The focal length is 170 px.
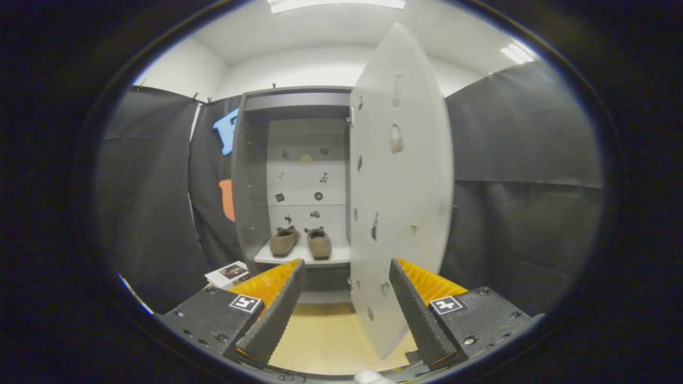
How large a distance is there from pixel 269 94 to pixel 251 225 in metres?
0.512

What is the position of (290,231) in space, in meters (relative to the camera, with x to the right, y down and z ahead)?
(-0.218, 0.164, 0.633)

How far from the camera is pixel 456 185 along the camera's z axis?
1.013 meters

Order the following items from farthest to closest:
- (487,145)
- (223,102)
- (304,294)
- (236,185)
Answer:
(223,102)
(487,145)
(304,294)
(236,185)

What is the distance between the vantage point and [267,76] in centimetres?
95.0

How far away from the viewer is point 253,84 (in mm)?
934

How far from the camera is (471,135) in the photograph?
2.641 ft

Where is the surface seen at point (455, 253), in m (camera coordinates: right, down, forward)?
(0.780, 0.480, 0.979)

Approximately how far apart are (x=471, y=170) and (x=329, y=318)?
1.184 metres

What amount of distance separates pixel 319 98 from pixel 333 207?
19.72 inches

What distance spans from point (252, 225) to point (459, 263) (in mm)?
1259

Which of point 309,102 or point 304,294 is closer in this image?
point 309,102

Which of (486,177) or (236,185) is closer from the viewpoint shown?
(236,185)

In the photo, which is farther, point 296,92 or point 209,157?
point 209,157

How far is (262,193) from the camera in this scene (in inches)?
25.48

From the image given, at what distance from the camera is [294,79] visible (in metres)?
0.983

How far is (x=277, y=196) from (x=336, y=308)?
0.635 meters

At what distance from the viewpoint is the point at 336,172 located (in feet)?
2.417

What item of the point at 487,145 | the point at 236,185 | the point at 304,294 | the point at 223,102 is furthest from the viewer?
the point at 223,102

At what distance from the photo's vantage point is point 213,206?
2.819 ft

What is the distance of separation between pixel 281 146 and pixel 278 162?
84mm

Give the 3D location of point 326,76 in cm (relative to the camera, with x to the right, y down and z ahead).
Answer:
(-15.3, -105.9, 101.5)

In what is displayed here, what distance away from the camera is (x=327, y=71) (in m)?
1.015
